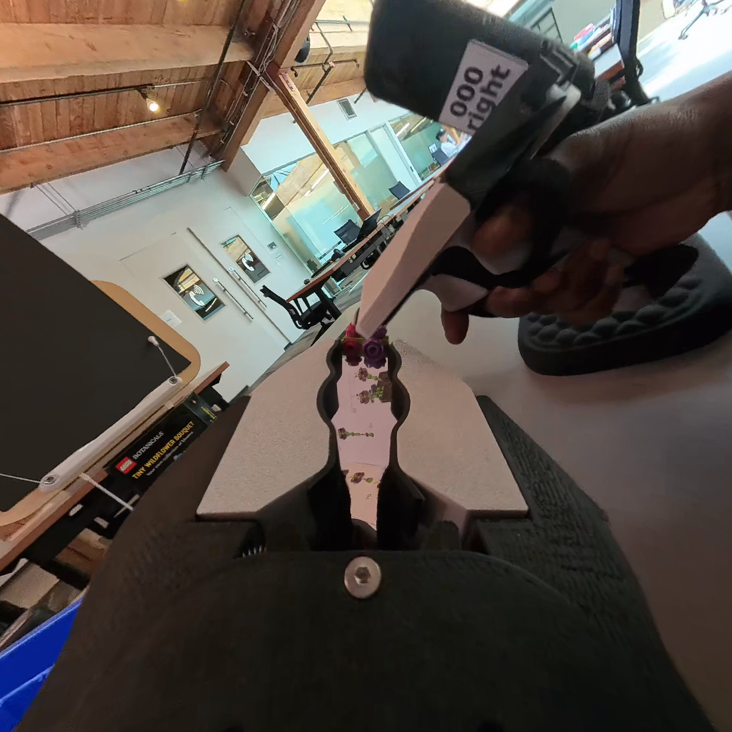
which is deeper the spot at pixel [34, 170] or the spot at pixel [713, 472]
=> The spot at pixel [34, 170] sits farther back.
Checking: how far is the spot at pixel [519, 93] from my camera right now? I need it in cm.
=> 10.4cm or so.
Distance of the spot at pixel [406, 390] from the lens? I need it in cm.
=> Depth: 9.6cm.
